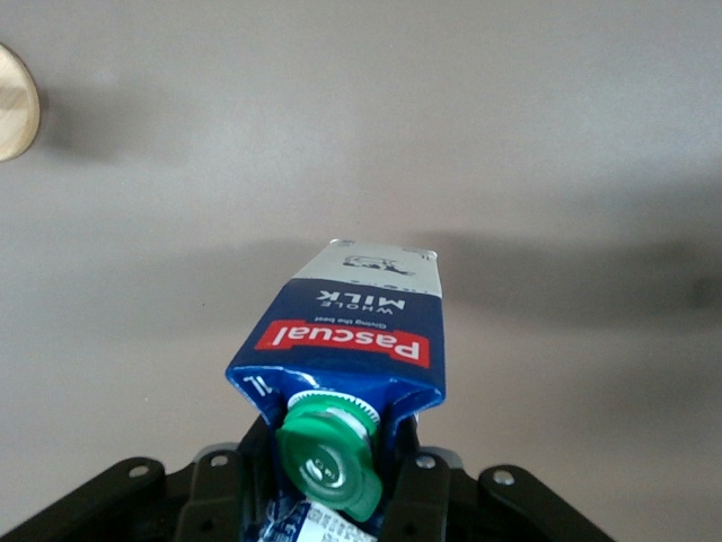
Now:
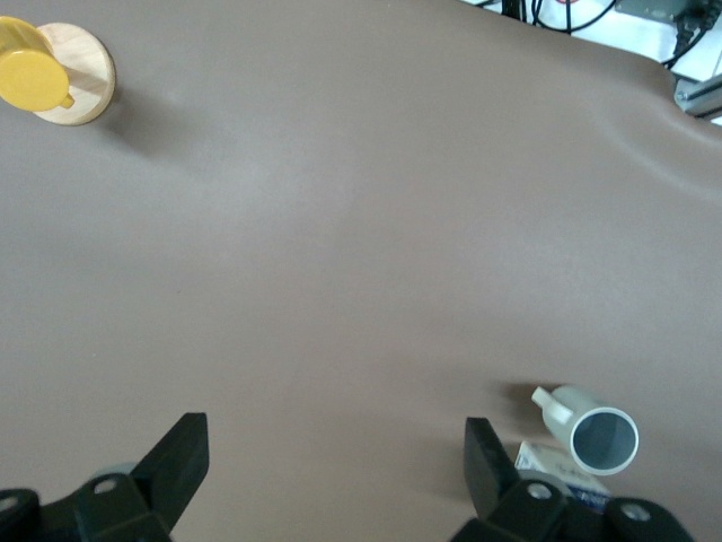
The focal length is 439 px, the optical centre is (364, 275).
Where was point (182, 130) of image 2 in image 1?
[130, 113]
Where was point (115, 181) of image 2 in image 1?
[86, 203]
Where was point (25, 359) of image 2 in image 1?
[84, 422]
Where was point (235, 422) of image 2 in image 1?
hidden
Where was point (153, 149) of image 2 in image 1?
[110, 150]
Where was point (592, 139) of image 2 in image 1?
out of view
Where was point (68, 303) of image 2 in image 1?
[98, 353]
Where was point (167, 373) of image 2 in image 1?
[226, 396]
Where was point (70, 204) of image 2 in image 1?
[54, 247]
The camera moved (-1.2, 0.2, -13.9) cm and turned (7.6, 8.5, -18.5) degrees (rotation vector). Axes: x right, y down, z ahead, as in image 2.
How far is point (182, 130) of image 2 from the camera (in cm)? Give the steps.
Match in image 1: (130, 113)
Lens distortion: small
With the camera's turn undone = (130, 113) rotated by (-7.6, -8.5, 18.5) degrees = (114, 88)
Parallax in x = 114 − 182 = -68 px
Pixels from centre = 114 − 364 = -250 px
Depth = (focal length × move right − pixels from centre × move ahead) / parallax = (439 × (-1.2) − (-250) × (-13.9)) / (-68) = (-526.8 − 3475) / (-68) = -4001.8 / (-68) = 58.9 cm
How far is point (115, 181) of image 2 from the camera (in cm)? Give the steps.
Match in image 1: (86, 203)
Lens distortion: small
With the camera's turn undone = (86, 203) rotated by (-7.6, -8.5, 18.5) degrees = (28, 155)
Parallax in x = 28 − 115 = -87 px
Pixels from centre = 28 − 364 = -336 px
Depth = (focal length × move right − pixels from centre × move ahead) / parallax = (439 × (-1.2) − (-336) × (-13.9)) / (-87) = (-526.8 − 4670.4) / (-87) = -5197.2 / (-87) = 59.7 cm
